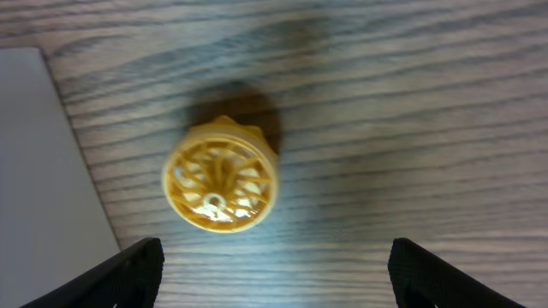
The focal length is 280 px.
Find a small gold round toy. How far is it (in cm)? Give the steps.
Pixel: (221, 186)
Edge pixels: (169, 156), (276, 194)
Size in pixels = √((276 - 169)² + (194 - 156)²) = 114 px
True size ≈ 4.9 cm
Depth = focal length × true size / size in pixels = 280 × 4.9 / 114 = 12.0 cm
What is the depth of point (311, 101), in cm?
13.0
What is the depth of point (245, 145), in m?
0.11
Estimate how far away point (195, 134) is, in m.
0.12
